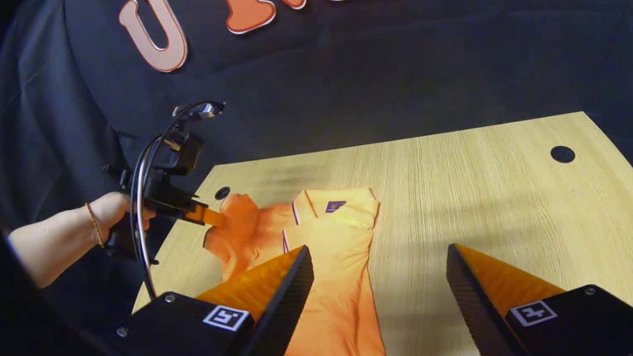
The depth of point (342,137) is 64cm.
The depth of point (560,292) is 6cm.
The depth of point (460,166) is 46cm.
The depth of point (308,147) is 69cm.
The depth of point (559,255) is 24cm.
The depth of point (196,132) is 75cm.
In camera coordinates, point (442,254) has a depth of 34cm.
Straight-line distance, point (308,147) to point (560,292): 66cm.
